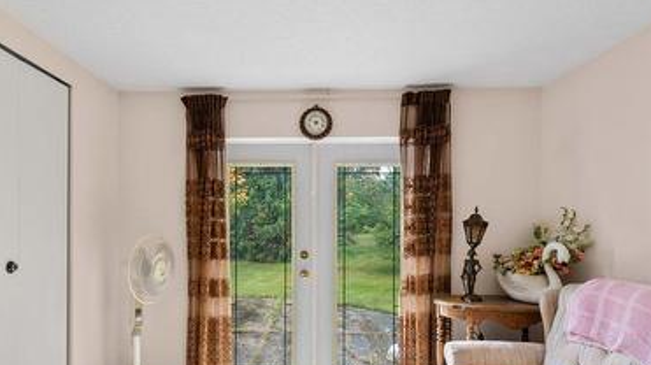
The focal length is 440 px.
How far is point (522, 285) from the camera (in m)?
2.873
